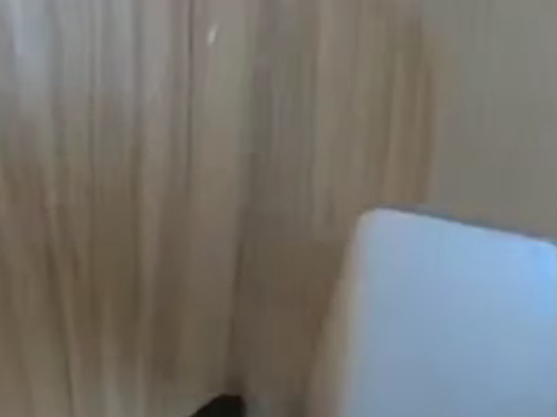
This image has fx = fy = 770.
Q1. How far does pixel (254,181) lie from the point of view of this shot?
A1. 10.4 cm, roughly.

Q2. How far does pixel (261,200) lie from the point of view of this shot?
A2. 10.4 cm, roughly.

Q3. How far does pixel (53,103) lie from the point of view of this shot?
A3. 10.1 cm, roughly.

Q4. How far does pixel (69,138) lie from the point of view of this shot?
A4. 10.2 cm, roughly.

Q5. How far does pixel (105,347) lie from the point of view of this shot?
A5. 11.0 cm, roughly.

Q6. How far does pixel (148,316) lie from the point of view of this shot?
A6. 10.9 cm, roughly.

